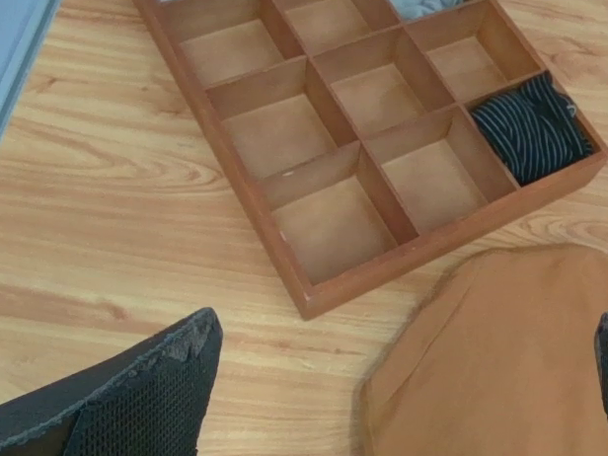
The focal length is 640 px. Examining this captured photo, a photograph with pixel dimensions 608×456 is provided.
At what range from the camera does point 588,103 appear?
54.3cm

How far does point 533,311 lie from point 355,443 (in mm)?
162

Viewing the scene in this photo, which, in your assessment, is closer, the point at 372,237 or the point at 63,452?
the point at 63,452

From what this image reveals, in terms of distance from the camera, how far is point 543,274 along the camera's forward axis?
1.535ft

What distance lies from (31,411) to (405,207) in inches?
14.33

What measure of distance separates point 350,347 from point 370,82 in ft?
0.742

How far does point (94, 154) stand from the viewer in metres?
0.503

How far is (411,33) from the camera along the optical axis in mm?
510

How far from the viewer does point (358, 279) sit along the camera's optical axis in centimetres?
42.1

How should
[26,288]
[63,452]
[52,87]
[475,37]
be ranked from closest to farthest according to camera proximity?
[63,452]
[26,288]
[52,87]
[475,37]

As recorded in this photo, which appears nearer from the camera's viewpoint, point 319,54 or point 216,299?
point 216,299

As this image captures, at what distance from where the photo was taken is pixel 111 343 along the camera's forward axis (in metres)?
0.441

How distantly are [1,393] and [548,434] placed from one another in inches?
13.93

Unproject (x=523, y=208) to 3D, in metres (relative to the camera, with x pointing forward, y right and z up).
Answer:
(0.473, 0.169, 0.015)

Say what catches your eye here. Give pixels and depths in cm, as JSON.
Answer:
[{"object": "wooden divider box", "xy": [444, 244], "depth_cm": 45.3}]

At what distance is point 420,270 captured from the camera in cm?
46.8

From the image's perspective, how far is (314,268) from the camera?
1.519ft

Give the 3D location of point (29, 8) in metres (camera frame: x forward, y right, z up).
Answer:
(0.585, -0.226, 0.184)
